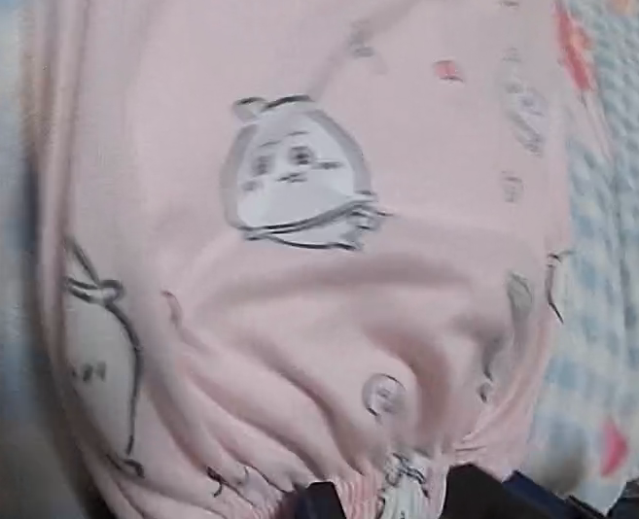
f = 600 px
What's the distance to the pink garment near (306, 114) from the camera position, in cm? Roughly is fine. About 12 centimeters
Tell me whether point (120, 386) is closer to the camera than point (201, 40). Yes
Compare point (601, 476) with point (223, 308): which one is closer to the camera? Point (223, 308)
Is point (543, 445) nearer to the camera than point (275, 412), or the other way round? Point (275, 412)
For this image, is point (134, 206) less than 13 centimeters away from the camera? Yes
